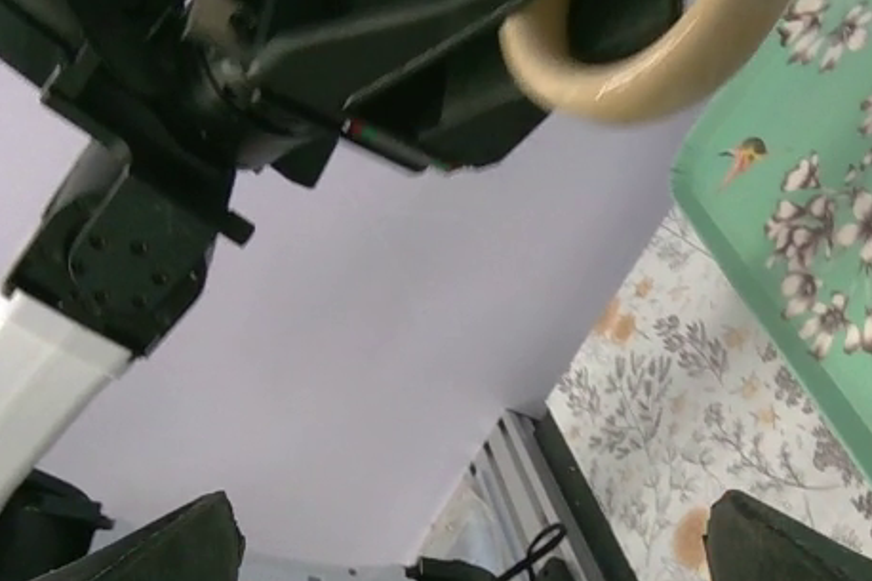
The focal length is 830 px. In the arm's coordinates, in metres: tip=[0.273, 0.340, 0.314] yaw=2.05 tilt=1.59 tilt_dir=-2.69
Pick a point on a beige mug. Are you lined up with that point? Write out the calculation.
Beige mug: pixel (621, 92)
Going straight down, the gripper lands: right of the picture
Gap right in the picture ~ 0.061 m, after correcting for the viewing angle (in raw pixels, the point is left of the landing spot)
Gap up in the picture ~ 0.042 m
Picture right, in the arm's axes = (cos(yaw), sin(yaw)) = (cos(2.05), sin(2.05)) = (-0.461, 0.887)
Picture up, in the arm's axes = (-sin(yaw), cos(yaw)) = (-0.887, -0.461)
Move = gap right * picture right + gap up * picture up = 0.061 * (-0.461, 0.887) + 0.042 * (-0.887, -0.461) = (-0.065, 0.035) m
Goal = tip + move = (0.273, 0.340) + (-0.065, 0.035) = (0.208, 0.375) m
Distance to move = sqrt((-0.065)**2 + 0.035**2) = 0.074 m
Lined up (within 0.02 m)? 0.074 >= 0.02, so no
